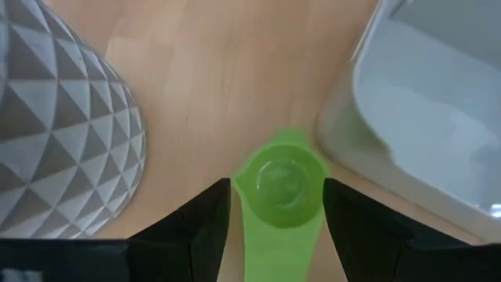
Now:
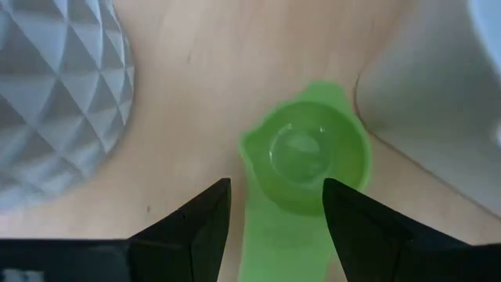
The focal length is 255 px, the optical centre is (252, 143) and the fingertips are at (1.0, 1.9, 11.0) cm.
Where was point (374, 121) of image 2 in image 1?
[331, 152]
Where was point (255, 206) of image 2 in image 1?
[252, 227]
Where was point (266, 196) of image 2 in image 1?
[259, 219]
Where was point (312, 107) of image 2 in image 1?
[283, 147]
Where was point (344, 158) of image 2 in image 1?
[312, 183]
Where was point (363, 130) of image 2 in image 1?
[324, 160]
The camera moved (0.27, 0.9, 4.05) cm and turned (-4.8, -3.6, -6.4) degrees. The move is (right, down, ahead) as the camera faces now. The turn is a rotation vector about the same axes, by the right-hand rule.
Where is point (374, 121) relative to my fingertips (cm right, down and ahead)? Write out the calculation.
In image 1: (331, 152)
Lens distortion: small
Without the rotation = (331, 152) rotated by (4.8, 3.6, 6.4) degrees = (348, 140)
Parallax in x = 348 − 374 = -26 px
Pixels from centre = 348 − 252 = 96 px
Depth = (focal length × move right − pixels from centre × move ahead) ÷ parallax = (255 × 0.27 − 96 × 4.05) ÷ (-26) = (68.85 − 388.8) ÷ (-26) = -319.95 ÷ (-26) = 12.3 cm
Right of the camera = (x − centre x) × depth ÷ focal length = (374 − 252) × 12.3 ÷ 255 = 5.9 cm
Down from the camera = (y − centre y) × depth ÷ focal length = (121 − 143) × 12.3 ÷ 255 = -1.1 cm
From the fingertips = (right, down, depth) − fingertips = (5.9, -1.1, 12.3) − (1.0, 1.9, 11.0) = (4.9, -3.0, 1.3) cm
Between the fingers? no
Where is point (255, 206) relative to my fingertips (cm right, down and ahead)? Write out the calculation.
In image 1: (252, 227)
Lens distortion: small
Without the rotation = (252, 227) rotated by (4.8, 3.6, 6.4) degrees = (260, 204)
Parallax in x = 260 − 255 = 5 px, too small to triangulate
Depth by eye ≈ 12.7 cm
Right of the camera = (x − centre x) × depth ÷ focal length = (255 − 252) × 12.7 ÷ 255 = 0.1 cm
Down from the camera = (y − centre y) × depth ÷ focal length = (206 − 143) × 12.7 ÷ 255 = 3.1 cm
From the fingertips = (right, down, depth) − fingertips = (0.1, 3.1, 12.7) − (1.0, 1.9, 11.0) = (-0.9, 1.2, 1.7) cm
Between the fingers? maybe
